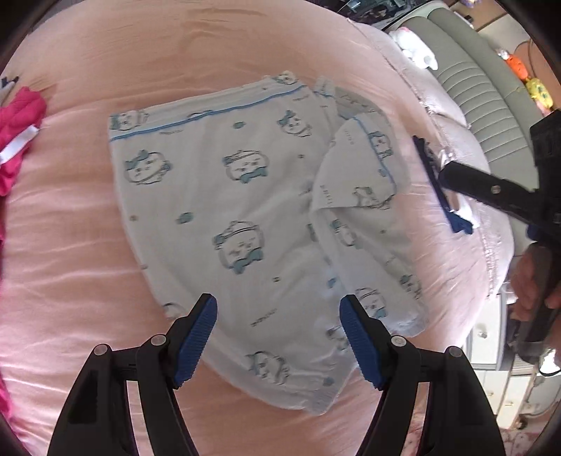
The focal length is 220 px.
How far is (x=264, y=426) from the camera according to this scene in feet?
0.436

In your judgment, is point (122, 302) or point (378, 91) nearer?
point (122, 302)

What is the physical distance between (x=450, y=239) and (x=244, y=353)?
40.8 centimetres

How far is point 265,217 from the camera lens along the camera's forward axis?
175 mm

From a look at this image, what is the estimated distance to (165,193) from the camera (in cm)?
14.9

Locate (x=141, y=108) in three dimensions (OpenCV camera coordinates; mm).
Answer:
(-131, -127, 151)

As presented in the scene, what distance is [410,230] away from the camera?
0.260 metres

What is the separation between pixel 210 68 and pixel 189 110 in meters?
0.085

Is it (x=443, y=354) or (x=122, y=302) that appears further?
(x=122, y=302)

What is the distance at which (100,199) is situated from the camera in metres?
0.124

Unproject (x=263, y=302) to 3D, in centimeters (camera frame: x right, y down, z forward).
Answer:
(-1.1, 4.7, 16.1)

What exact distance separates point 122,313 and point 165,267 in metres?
0.048

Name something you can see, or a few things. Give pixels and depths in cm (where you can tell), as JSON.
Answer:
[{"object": "pink garment", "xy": [18, 140]}, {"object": "white printed garment", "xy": [245, 210], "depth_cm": 17.0}, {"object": "pink bedcover", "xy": [88, 246]}]

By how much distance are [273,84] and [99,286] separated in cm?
27.7

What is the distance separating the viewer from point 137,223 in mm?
135

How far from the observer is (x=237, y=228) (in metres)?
0.165

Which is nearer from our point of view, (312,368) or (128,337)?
(128,337)

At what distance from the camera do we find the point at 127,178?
5.40 inches
